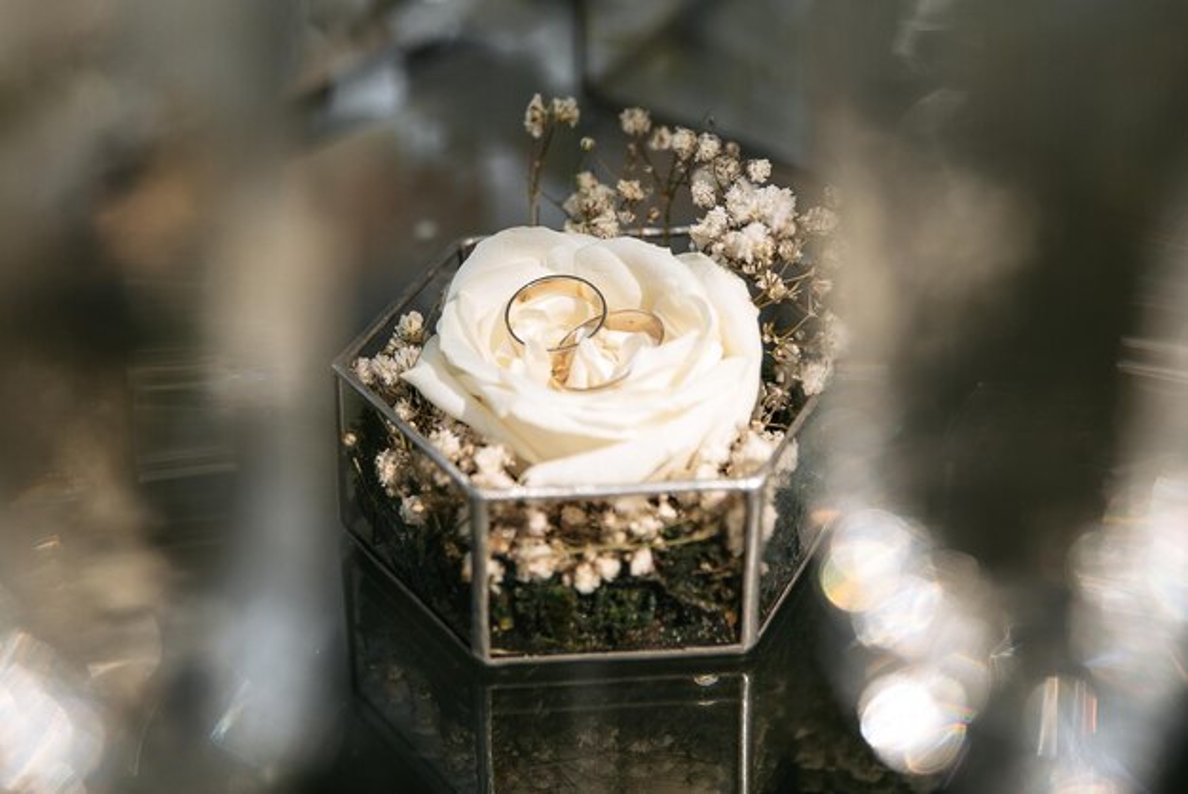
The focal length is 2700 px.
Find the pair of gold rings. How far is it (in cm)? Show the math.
Location: (583, 327)
Opposite edges: (507, 302), (663, 340)
Apparent span = √((663 - 507)² + (340 - 302)²) = 161 px
Physical span ≈ 3.0 cm
Depth = focal length · physical span / apparent span = 2700 · 3.0 / 161 = 50.3 cm
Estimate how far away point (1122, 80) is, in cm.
58.7
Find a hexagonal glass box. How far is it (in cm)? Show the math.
Location: (555, 614)
Opposite edges: (342, 473), (786, 591)
Apparent span = √((786 - 342)² + (591 - 473)²) = 459 px
Physical span ≈ 8.1 cm
Depth = focal length · physical span / apparent span = 2700 · 8.1 / 459 = 47.6 cm
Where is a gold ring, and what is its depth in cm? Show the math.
Location: (610, 323)
Opposite edges: (549, 380), (655, 316)
Apparent span = √((655 - 549)² + (380 - 316)²) = 124 px
Physical span ≈ 2.3 cm
Depth = focal length · physical span / apparent span = 2700 · 2.3 / 124 = 50.1 cm
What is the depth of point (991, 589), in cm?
51.1
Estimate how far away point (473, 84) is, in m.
0.656
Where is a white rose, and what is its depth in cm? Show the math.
Location: (623, 411)
Opposite edges: (426, 346), (756, 373)
Apparent span = √((756 - 426)² + (373 - 346)²) = 331 px
Physical span ≈ 5.9 cm
Depth = focal length · physical span / apparent span = 2700 · 5.9 / 331 = 48.1 cm
